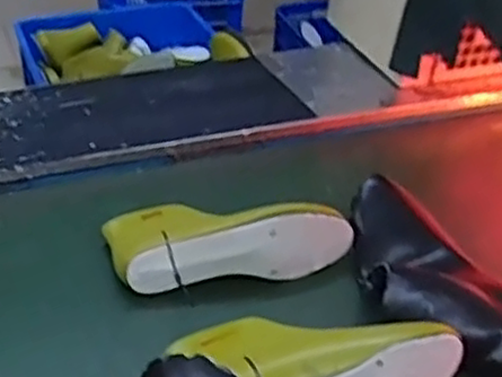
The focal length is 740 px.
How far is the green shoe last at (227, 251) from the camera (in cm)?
81.6
